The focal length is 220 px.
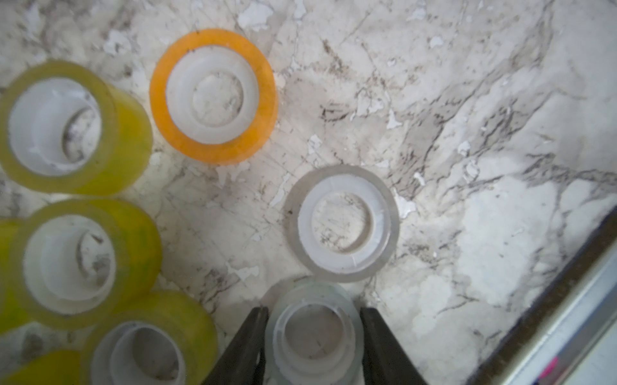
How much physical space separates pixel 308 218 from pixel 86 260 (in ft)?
0.32

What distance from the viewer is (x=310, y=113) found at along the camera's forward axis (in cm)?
10.1

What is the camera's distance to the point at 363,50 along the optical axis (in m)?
0.10

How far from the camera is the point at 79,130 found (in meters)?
0.09

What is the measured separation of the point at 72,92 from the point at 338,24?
116mm

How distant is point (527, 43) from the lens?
4.04 inches

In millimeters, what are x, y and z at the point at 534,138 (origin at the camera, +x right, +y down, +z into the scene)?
(105, -26, 102)

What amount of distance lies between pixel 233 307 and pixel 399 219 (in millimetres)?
83

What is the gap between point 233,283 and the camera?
9.6 cm

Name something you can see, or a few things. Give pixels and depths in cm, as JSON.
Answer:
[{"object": "held roll", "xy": [354, 336], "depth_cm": 8.7}, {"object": "flat roll", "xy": [343, 224], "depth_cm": 9.7}, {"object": "orange roll", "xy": [213, 97], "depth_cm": 9.7}]

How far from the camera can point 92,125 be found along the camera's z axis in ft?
0.31

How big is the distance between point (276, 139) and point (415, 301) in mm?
95

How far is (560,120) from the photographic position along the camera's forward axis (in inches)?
4.02

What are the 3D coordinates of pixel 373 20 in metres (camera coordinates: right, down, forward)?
(0.029, -0.078, 0.102)

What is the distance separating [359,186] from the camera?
9.4 centimetres
